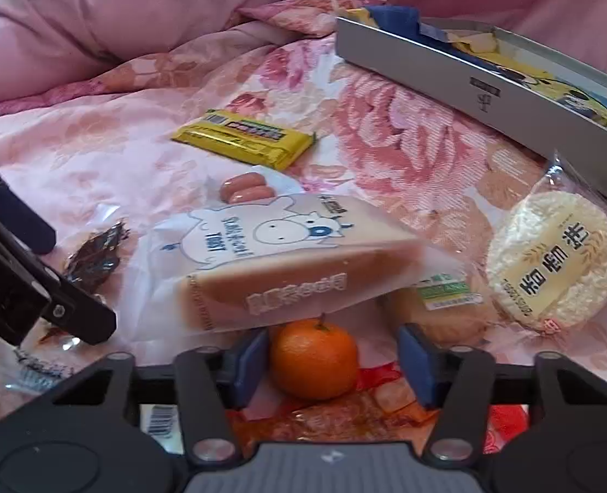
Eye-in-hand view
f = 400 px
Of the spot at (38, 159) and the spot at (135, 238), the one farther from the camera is the spot at (38, 159).
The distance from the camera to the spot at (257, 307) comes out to 151 millimeters.
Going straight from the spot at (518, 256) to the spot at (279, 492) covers 183 millimeters.
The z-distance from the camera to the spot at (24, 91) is 361 millimeters.
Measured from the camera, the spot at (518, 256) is 188 millimeters away.
